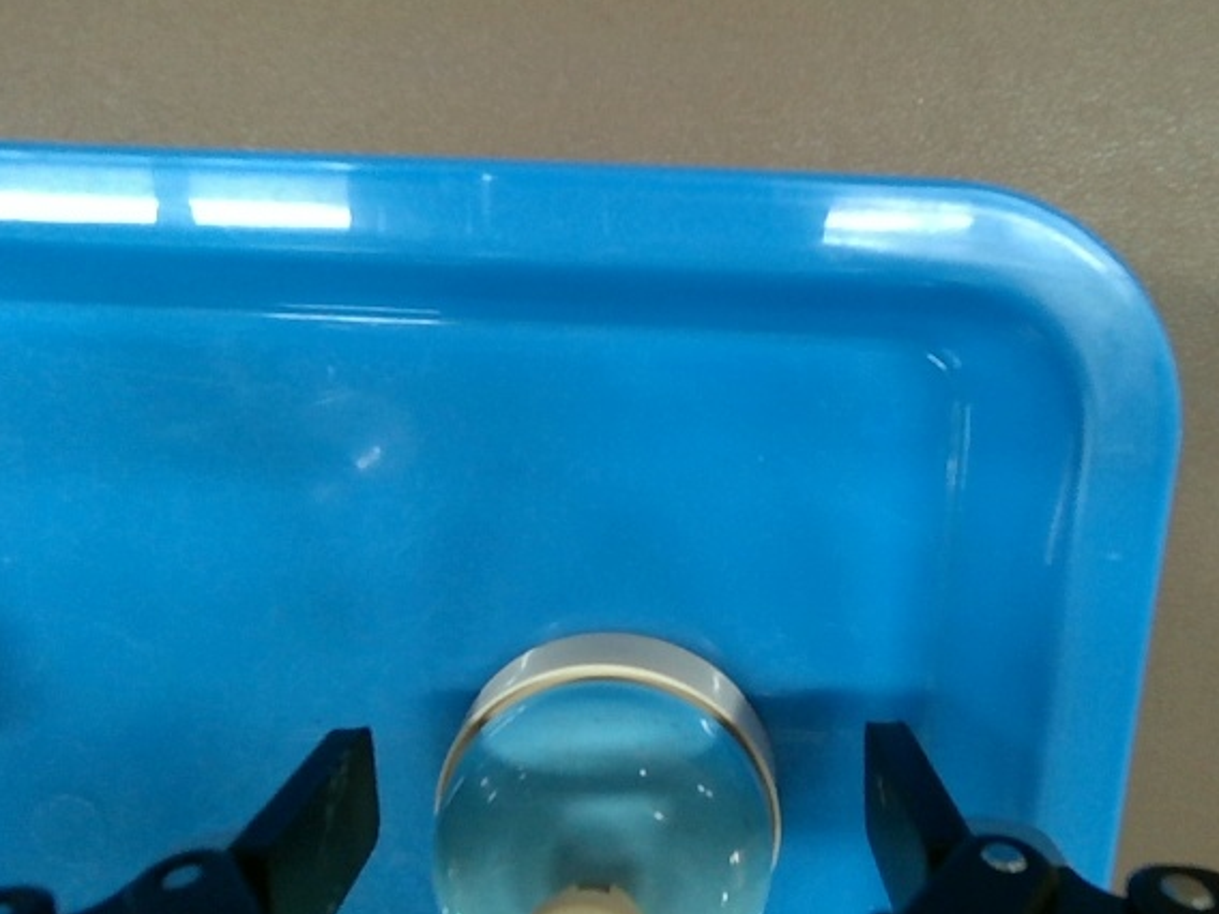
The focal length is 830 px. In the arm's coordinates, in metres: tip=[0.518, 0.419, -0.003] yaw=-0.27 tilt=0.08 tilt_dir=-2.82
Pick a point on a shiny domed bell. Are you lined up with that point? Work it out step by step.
Shiny domed bell: pixel (604, 777)
Going straight down, the gripper lands at: (619, 738)
Gap right in the image ≈ 0.001 m
Gap up in the image ≈ 0.011 m (measured in the arm's xy plane; from this camera angle, the point appears below the landing spot)
Image right, in the arm's axes = (cos(yaw), sin(yaw)) = (cos(-0.27), sin(-0.27)) = (0.964, -0.267)
Image up, in the arm's axes = (-sin(yaw), cos(yaw)) = (0.267, 0.964)
Move = gap right * image right + gap up * image up = 0.001 * (0.964, -0.267) + 0.011 * (0.267, 0.964) = (0.004, 0.010) m
New position = tip + move = (0.518, 0.419) + (0.004, 0.010) = (0.522, 0.429) m
Distance to move = sqrt(0.004^2 + 0.010^2) = 0.011 m
Lined up (within 0.02 m)? 0.011 < 0.02, so yes
